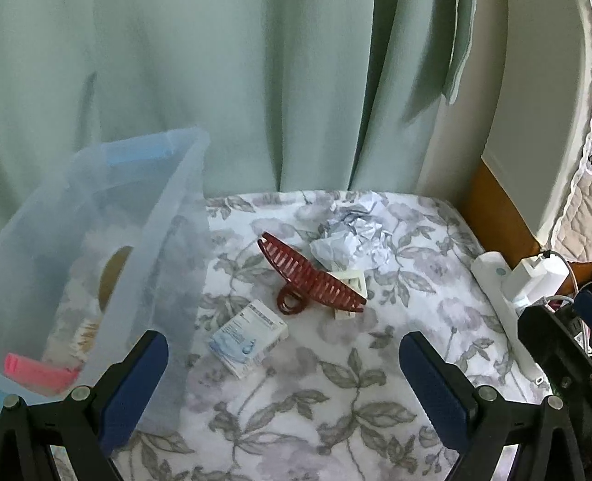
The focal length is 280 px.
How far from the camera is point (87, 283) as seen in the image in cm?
31.7

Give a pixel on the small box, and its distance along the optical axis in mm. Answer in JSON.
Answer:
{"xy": [249, 338], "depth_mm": 248}

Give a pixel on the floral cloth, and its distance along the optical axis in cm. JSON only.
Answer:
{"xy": [329, 397], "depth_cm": 22.9}

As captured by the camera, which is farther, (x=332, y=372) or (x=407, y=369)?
(x=332, y=372)

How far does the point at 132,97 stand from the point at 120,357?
331 mm

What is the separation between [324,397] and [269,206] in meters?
0.285

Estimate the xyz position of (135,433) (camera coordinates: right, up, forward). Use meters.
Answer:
(-0.150, -0.182, 0.188)

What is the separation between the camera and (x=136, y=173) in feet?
1.003

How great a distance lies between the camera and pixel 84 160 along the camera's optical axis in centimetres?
27.6

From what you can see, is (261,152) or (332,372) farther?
(261,152)

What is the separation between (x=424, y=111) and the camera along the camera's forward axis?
345 mm

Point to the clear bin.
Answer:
[173,214]

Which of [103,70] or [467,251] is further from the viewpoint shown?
[467,251]

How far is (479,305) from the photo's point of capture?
29.7 cm

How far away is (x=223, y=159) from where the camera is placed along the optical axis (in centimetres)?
38.9

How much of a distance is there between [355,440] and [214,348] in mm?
155

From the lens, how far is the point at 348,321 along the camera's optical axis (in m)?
0.290

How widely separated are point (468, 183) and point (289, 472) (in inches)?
19.21

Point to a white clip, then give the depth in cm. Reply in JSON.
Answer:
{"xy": [352, 283], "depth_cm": 29.7}

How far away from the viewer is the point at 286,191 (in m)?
0.428

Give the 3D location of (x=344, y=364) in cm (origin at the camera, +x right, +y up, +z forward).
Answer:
(4.9, -12.0, 25.4)
